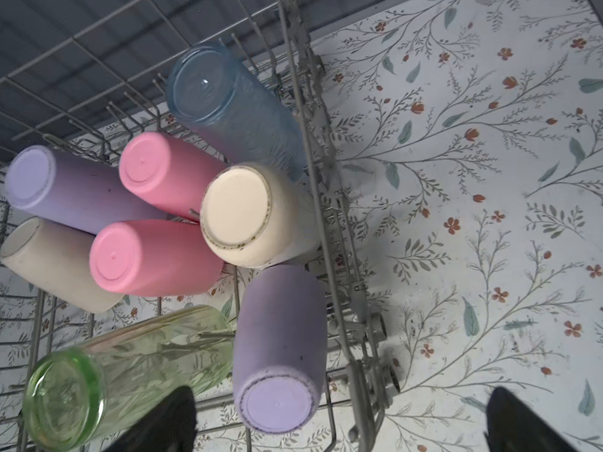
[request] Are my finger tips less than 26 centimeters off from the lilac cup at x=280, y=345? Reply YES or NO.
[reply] YES
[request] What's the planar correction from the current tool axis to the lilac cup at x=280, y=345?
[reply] left 3.7 centimeters and down 6.2 centimeters
